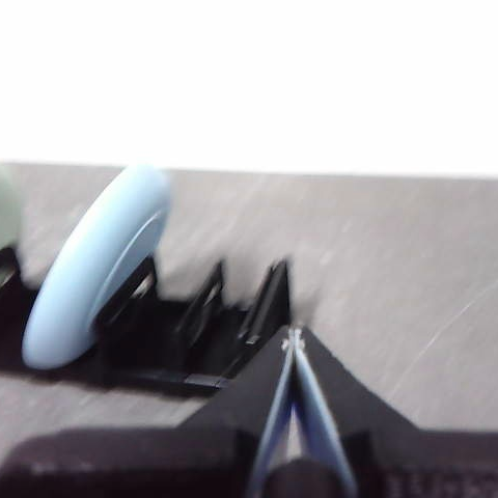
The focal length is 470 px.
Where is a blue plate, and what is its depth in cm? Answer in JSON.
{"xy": [94, 265], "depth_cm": 33.4}
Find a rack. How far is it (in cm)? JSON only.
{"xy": [213, 331], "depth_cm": 46.6}
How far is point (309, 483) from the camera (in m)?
0.083
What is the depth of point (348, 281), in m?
0.537
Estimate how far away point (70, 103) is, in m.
0.852
